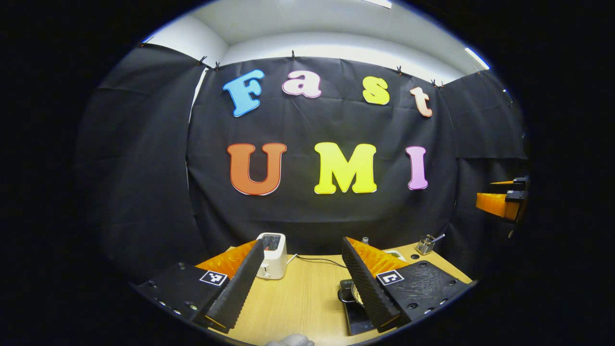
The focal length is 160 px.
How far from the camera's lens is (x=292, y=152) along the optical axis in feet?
2.395

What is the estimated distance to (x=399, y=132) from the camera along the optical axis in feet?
2.405

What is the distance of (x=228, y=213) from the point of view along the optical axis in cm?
73.2

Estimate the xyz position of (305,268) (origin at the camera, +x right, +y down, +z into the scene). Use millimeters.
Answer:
(-2, 452, 555)

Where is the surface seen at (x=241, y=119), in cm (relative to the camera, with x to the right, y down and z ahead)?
(-34.4, -34.1, 72.4)

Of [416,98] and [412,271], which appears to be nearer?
[412,271]

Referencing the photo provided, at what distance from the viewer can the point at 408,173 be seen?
73.7 centimetres

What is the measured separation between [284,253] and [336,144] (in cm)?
59.9

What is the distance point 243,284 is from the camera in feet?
0.225

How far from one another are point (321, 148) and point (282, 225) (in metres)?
0.472

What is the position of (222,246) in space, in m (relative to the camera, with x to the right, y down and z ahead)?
(-0.493, 0.476, 0.728)

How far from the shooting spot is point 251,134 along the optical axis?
726 mm

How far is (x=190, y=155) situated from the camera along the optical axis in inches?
28.40

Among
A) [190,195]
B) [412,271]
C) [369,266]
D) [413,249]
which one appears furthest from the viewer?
[190,195]

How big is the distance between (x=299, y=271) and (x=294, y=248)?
0.207 m

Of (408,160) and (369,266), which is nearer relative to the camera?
(369,266)

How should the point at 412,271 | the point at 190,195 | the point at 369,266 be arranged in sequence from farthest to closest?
the point at 190,195
the point at 369,266
the point at 412,271

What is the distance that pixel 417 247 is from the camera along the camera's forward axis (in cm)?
58.4

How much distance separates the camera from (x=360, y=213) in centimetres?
73.8

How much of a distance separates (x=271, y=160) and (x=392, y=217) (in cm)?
74.6

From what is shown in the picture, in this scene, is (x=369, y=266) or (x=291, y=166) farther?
(x=291, y=166)

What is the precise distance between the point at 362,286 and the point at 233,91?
1.026 m

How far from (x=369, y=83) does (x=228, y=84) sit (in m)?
0.862
